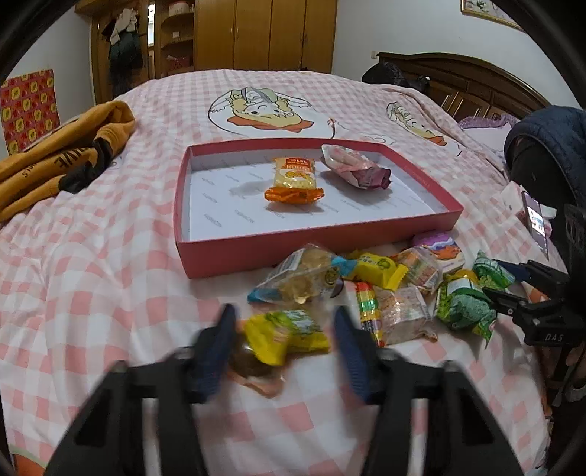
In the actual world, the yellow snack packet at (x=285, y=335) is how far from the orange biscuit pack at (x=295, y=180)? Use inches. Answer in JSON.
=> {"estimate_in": 5.5}
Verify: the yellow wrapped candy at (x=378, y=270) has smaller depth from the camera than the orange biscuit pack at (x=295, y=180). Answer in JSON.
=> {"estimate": true}
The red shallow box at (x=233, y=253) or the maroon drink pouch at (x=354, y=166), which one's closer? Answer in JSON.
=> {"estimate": "red shallow box"}
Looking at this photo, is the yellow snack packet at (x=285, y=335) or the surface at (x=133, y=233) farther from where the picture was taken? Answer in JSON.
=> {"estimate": "surface at (x=133, y=233)"}
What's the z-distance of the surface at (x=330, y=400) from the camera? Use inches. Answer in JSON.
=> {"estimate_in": 3.8}
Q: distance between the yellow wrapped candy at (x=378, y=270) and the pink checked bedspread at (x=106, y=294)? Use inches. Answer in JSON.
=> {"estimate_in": 7.3}
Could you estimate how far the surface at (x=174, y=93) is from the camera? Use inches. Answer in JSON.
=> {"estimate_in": 18.4}
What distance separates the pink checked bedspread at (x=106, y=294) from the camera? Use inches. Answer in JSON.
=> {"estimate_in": 4.4}
